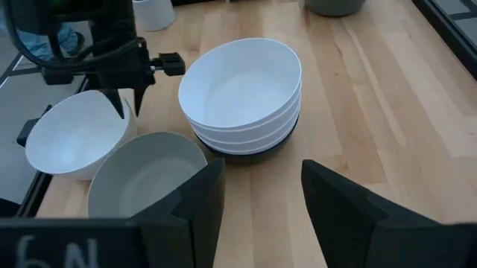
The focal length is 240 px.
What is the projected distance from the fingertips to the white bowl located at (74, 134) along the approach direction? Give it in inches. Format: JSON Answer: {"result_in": 11.6}
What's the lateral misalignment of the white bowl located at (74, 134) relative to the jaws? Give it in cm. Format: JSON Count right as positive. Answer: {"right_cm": -30.0}
